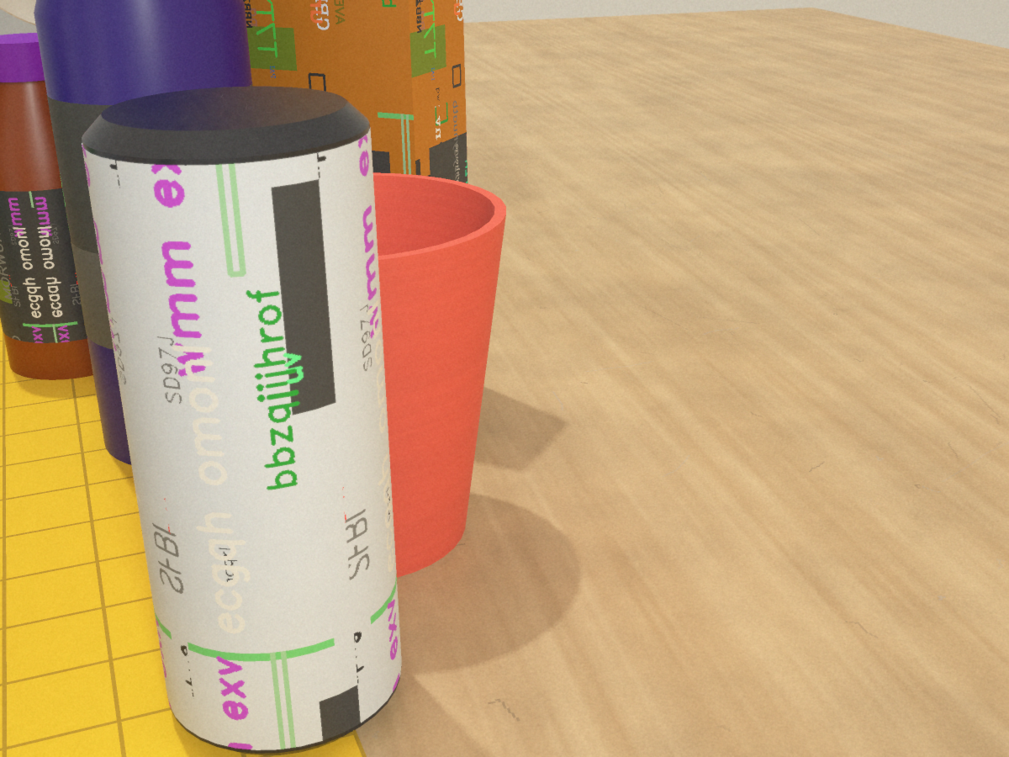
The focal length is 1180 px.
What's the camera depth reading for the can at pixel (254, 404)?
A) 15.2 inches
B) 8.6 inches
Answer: B
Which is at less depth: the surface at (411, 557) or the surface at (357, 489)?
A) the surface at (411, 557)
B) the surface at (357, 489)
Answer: B
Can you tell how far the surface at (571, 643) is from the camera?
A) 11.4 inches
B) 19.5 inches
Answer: A
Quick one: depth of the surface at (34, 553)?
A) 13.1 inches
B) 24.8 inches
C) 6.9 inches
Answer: A
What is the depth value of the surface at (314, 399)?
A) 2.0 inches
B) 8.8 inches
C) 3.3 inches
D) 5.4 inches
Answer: B
